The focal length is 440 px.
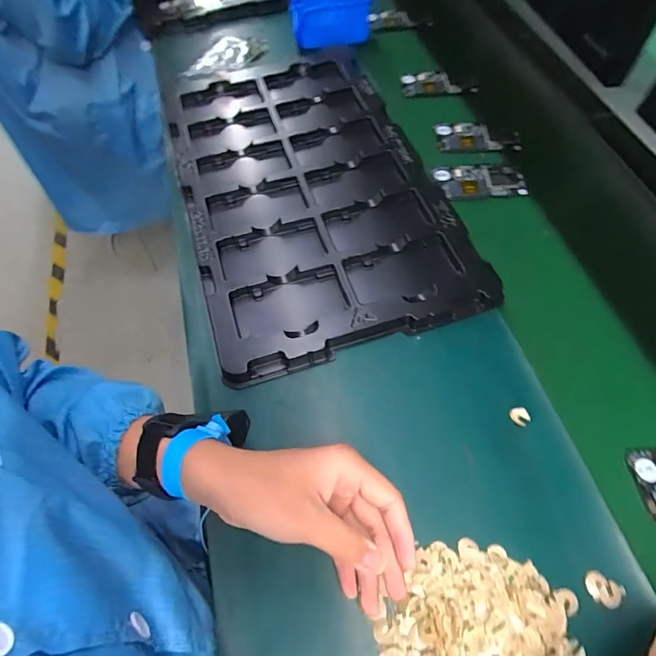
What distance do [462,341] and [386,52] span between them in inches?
22.62

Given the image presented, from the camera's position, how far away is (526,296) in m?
0.546

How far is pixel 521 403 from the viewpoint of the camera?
452 millimetres

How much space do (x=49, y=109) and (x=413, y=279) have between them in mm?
887

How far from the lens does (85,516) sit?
0.951 ft

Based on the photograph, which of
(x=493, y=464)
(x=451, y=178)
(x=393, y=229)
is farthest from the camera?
(x=451, y=178)

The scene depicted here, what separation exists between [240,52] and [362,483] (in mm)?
765

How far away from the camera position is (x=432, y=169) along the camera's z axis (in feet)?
2.140

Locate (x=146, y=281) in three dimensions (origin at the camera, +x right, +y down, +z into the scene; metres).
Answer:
(-0.579, -0.150, 1.416)

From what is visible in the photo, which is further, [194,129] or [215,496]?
[194,129]

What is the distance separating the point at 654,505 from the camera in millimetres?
412

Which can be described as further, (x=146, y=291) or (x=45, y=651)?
(x=146, y=291)

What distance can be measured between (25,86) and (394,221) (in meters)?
0.834

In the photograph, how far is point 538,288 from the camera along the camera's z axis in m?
0.553

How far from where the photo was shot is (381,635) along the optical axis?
36.4 centimetres

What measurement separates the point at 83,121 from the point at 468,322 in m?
0.946

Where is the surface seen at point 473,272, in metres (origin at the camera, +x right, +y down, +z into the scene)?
(0.170, -0.065, 0.520)

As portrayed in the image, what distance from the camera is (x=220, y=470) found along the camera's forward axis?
1.029 ft

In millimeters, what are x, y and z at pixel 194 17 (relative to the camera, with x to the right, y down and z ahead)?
(-252, -585, 838)

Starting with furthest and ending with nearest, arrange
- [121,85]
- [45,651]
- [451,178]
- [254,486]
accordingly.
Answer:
1. [121,85]
2. [451,178]
3. [254,486]
4. [45,651]

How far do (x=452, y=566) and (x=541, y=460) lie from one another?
137mm

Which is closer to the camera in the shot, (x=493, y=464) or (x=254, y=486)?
(x=254, y=486)

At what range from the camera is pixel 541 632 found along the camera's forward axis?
0.357m
